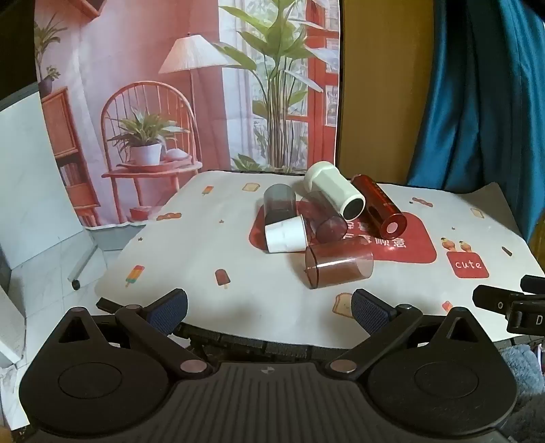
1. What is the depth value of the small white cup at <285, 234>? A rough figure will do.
0.41 m.
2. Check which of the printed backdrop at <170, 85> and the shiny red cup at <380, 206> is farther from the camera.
The printed backdrop.
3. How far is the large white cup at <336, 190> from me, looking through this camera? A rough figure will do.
0.49 m.
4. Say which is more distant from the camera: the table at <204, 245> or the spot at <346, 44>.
The spot at <346, 44>.
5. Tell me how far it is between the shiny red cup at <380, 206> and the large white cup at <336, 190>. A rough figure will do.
0.09 m.
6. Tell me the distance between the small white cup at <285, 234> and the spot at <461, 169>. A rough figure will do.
0.57 m.
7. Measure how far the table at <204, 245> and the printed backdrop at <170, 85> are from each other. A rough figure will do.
0.60 m.
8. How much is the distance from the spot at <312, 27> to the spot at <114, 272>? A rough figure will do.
0.84 m.
